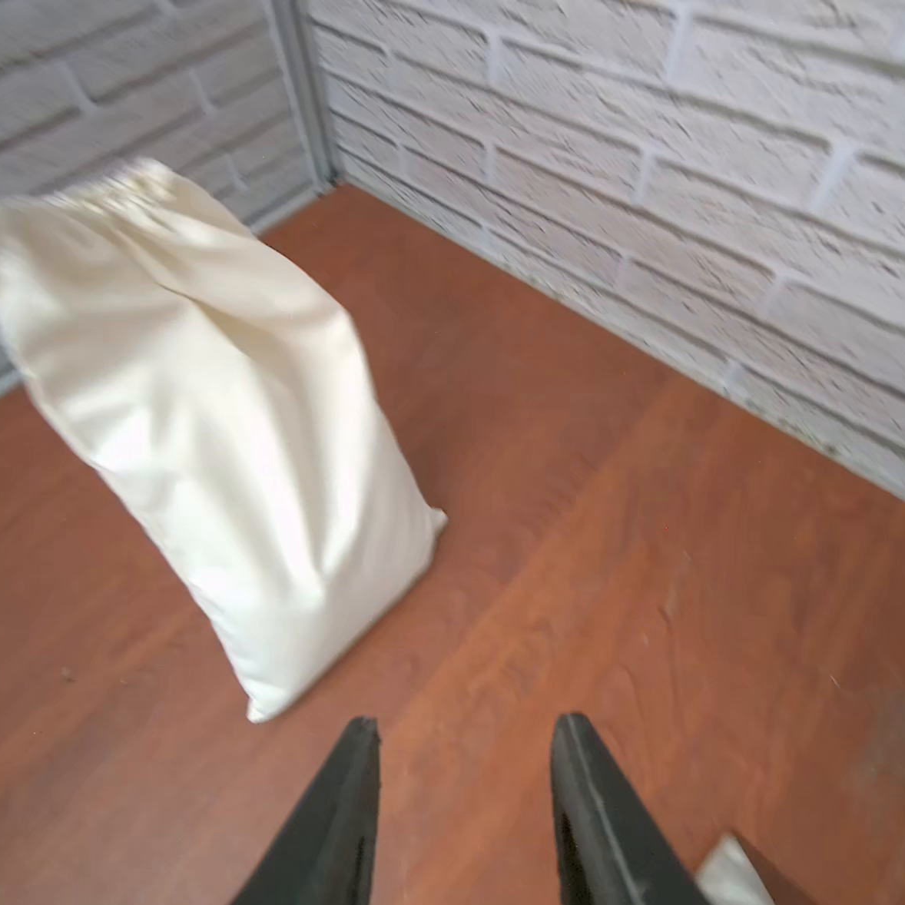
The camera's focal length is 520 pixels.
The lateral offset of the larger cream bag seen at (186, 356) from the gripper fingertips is 0.14 meters left.
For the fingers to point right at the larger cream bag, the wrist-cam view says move up.
